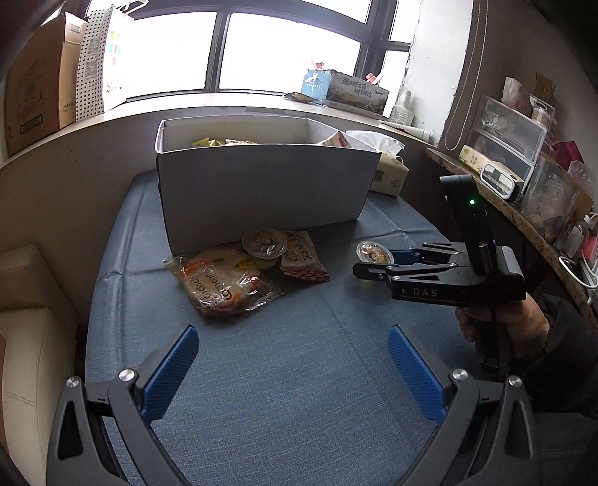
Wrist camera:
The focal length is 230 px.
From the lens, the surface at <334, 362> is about 18 cm away.
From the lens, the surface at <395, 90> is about 76 cm away.
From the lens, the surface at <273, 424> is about 14 cm away.
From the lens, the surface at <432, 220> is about 96 cm away.
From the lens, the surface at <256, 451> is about 12 cm away.
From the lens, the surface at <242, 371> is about 16 cm away.
